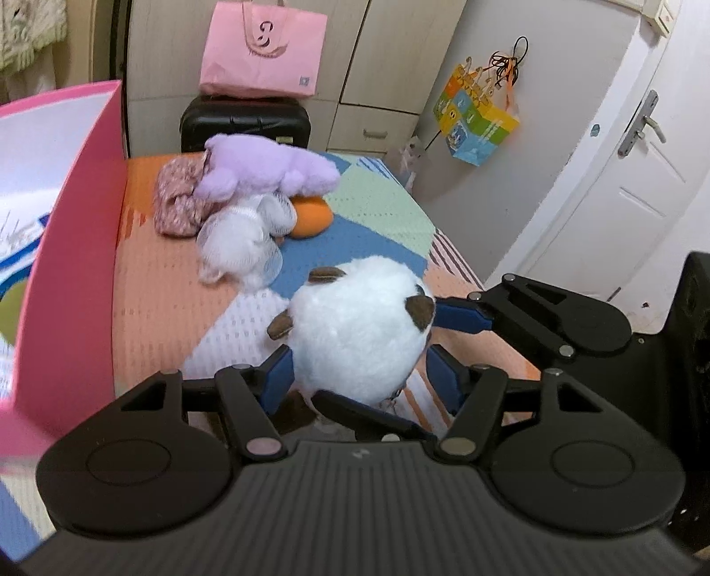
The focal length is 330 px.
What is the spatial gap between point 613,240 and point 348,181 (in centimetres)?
103.5

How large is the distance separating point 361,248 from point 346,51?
878 millimetres

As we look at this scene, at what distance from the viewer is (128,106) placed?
0.708m

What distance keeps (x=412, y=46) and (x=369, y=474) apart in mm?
1187

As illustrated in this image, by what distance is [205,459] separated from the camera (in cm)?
5.0

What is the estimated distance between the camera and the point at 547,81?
637 millimetres

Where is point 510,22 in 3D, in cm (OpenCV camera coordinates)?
(45.8, -75.3, 69.7)

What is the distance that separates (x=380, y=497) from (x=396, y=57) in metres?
1.169

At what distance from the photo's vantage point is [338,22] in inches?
30.57

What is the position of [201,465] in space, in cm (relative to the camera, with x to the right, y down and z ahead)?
(-2.9, 3.5, 4.8)

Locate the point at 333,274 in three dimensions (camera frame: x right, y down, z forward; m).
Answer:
(-0.011, 0.000, 0.152)

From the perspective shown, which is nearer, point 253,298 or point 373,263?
point 373,263

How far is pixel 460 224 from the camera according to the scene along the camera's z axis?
39.90 inches

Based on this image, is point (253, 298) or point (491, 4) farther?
point (491, 4)

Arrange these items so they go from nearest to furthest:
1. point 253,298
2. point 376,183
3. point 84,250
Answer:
point 84,250, point 253,298, point 376,183

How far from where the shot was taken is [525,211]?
2.510ft

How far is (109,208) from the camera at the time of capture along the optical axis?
194 millimetres

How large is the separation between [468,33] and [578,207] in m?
0.693

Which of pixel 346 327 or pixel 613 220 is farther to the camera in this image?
pixel 613 220

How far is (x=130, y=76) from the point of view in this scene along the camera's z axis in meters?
0.644

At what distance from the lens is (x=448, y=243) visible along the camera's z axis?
0.348m

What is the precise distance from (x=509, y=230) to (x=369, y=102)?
2.102 ft

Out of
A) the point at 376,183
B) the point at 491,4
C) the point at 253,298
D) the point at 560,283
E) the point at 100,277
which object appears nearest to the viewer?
the point at 100,277
